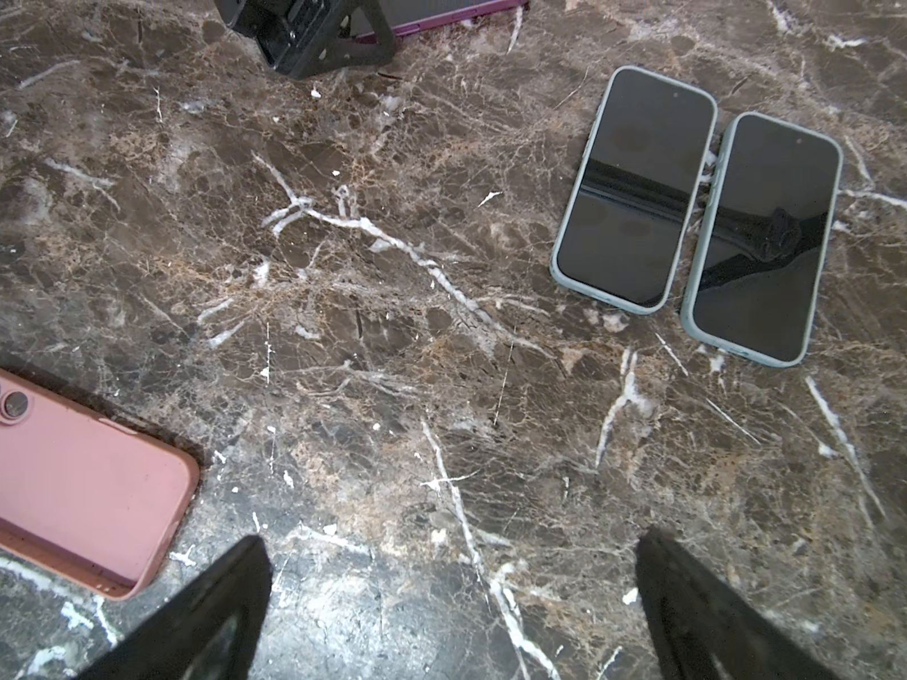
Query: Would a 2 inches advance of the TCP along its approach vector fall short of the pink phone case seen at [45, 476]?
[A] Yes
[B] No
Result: [A]
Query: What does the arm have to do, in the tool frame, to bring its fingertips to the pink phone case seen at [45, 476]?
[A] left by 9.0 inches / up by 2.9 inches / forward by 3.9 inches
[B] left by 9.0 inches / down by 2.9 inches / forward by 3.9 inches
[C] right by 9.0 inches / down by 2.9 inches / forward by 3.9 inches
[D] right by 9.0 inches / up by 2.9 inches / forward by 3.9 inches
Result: [B]
